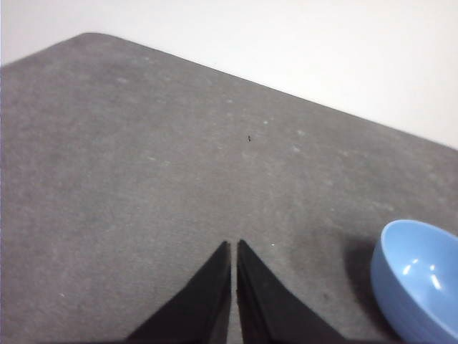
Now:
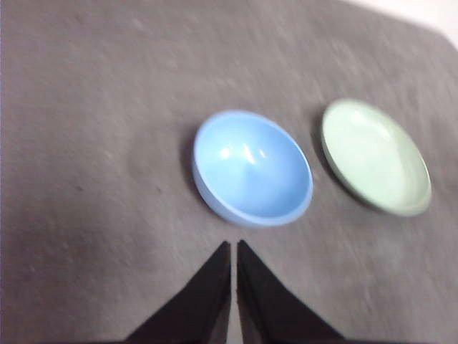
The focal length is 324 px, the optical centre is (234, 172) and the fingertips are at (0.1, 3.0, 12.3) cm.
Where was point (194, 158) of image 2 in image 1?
[379, 256]
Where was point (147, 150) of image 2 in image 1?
[311, 250]
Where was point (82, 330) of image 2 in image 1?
out of view
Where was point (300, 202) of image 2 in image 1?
out of view
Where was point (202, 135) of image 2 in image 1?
[384, 232]
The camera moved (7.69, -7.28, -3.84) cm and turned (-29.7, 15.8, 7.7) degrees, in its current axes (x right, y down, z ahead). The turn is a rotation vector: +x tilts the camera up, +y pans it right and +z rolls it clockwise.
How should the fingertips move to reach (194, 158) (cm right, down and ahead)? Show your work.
Same point in image 1: (379, 256)
Lens distortion: small
Corrected for the turn = (379, 256) rotated by (29.7, -15.8, -7.7) degrees = (279, 70)
Parallax in y = 70 - 158 = -88 px
Pixels from centre = 70 - 172 = -102 px
Depth = (focal length * move down - pixels from centre * move ahead) / parallax = (324 * (-7.28) - (-102) * (-3.84)) / (-88) = (-2358.72 - 391.68) / (-88) = -2750.4 / (-88) = 31.3 cm
Right of the camera = (x - centre x) * depth / focal length = (194 - 234) * 31.3 / 324 = -3.9 cm
Down from the camera = (y - centre y) * depth / focal length = (158 - 172) * 31.3 / 324 = -1.4 cm
Offset = (right, down, depth) - fingertips = (-3.9, -1.4, 31.3) - (0.1, 3.0, 12.3) = (-4.0, -4.4, 19.0) cm
Between the fingers? no
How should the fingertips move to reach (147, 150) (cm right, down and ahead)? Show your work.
Same point in image 1: (311, 250)
Lens distortion: small
Corrected for the turn = (311, 250) rotated by (29.7, -15.8, -7.7) degrees = (217, 73)
Parallax in y = 73 - 150 = -77 px
Pixels from centre = 73 - 172 = -99 px
Depth = (focal length * move down - pixels from centre * move ahead) / parallax = (324 * (-7.28) - (-99) * (-3.84)) / (-77) = (-2358.72 - 380.16) / (-77) = -2738.88 / (-77) = 35.6 cm
Right of the camera = (x - centre x) * depth / focal length = (147 - 234) * 35.6 / 324 = -9.6 cm
Down from the camera = (y - centre y) * depth / focal length = (150 - 172) * 35.6 / 324 = -2.4 cm
Offset = (right, down, depth) - fingertips = (-9.6, -2.4, 35.6) - (0.1, 3.0, 12.3) = (-9.7, -5.4, 23.3) cm
Between the fingers? no
